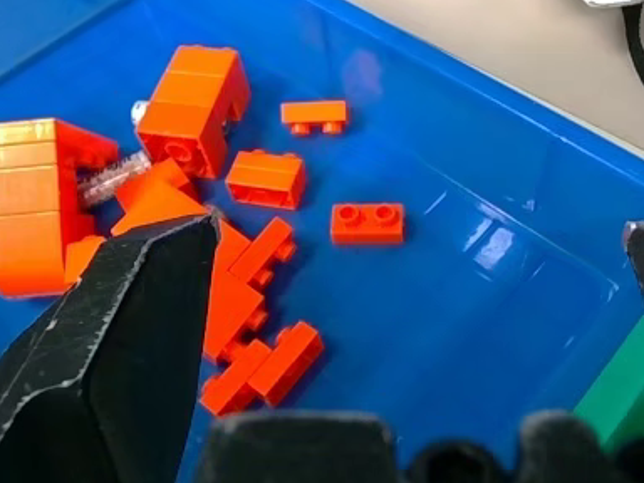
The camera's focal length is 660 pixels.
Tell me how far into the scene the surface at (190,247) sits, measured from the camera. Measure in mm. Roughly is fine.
Around 89mm
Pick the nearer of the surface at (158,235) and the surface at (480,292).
The surface at (158,235)
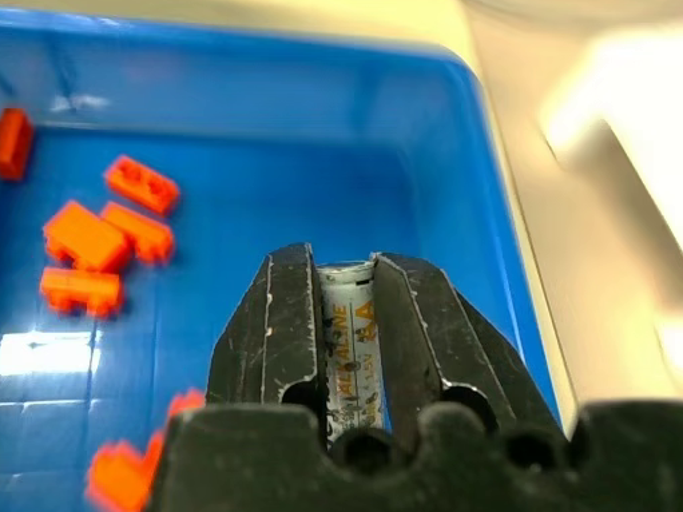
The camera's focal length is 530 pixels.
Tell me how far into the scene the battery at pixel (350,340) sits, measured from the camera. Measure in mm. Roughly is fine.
Around 105mm
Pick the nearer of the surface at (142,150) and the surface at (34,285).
The surface at (34,285)
